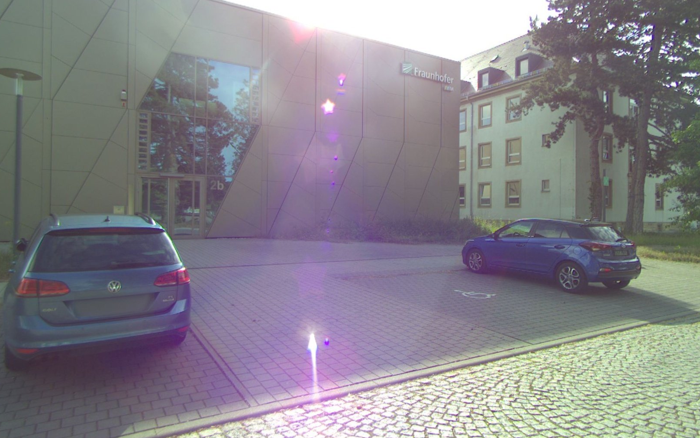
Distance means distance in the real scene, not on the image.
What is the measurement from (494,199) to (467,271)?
28905 mm

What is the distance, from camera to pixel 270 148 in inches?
758

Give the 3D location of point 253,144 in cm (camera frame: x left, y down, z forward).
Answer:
(430, -318, 1878)

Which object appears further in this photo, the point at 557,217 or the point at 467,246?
the point at 557,217

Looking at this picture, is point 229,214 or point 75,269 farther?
point 229,214

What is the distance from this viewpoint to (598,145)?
33874 mm

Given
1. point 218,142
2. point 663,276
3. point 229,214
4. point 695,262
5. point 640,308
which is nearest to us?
point 640,308

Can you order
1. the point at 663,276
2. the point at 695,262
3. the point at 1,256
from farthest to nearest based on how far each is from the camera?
the point at 695,262, the point at 663,276, the point at 1,256

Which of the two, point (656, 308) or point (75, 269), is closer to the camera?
point (75, 269)

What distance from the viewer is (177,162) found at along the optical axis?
4220 centimetres

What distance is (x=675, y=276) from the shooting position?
11482mm

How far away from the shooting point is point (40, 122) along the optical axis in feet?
47.6

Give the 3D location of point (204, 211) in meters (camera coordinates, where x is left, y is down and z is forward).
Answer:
(6.15, -0.32, 17.78)

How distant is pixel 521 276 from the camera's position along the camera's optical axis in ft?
34.8

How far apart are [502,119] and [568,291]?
31.0 m

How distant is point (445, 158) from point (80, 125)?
60.9ft

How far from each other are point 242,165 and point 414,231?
8338mm

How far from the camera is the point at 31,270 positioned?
3536 mm

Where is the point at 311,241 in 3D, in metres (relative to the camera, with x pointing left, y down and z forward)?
(1.54, 0.83, 16.66)

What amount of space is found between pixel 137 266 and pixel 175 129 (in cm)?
3575

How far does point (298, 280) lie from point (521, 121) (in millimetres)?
31958

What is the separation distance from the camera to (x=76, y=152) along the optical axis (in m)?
15.2

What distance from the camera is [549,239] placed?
375 inches
